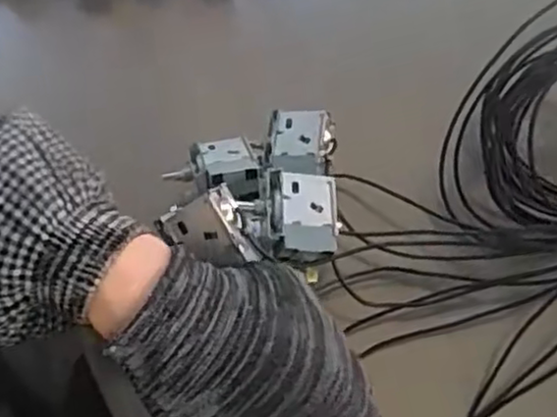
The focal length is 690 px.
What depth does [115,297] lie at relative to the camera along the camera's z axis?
0.929 ft

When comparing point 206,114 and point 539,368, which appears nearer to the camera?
point 539,368

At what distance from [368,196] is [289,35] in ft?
0.512

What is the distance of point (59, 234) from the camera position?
286 mm

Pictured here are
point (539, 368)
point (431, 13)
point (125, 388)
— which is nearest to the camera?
point (539, 368)

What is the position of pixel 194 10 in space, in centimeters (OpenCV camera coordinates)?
(-6.4, -15.1, 52.5)

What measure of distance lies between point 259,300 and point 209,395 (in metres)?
0.047

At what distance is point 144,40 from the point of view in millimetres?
537

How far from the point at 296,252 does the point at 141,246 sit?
0.089 meters

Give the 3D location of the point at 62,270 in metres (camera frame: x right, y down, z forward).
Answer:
(-0.089, 0.025, 0.283)

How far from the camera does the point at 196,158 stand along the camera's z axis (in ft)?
1.349

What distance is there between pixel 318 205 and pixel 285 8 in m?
0.219

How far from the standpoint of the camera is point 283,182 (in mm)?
367

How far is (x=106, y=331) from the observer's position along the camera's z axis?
28.4 cm

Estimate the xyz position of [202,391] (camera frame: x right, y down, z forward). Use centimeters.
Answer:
(-3.1, 7.5, 28.0)

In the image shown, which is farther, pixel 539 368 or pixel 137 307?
pixel 539 368

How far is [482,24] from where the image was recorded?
51.3cm

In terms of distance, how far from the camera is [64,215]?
0.289 metres

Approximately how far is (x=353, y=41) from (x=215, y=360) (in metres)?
0.328

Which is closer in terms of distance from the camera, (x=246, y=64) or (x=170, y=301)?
(x=170, y=301)

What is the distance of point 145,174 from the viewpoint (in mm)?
568

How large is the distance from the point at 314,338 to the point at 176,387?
0.063 metres

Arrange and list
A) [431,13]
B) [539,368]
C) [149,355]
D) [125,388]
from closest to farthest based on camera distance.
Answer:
1. [149,355]
2. [539,368]
3. [125,388]
4. [431,13]
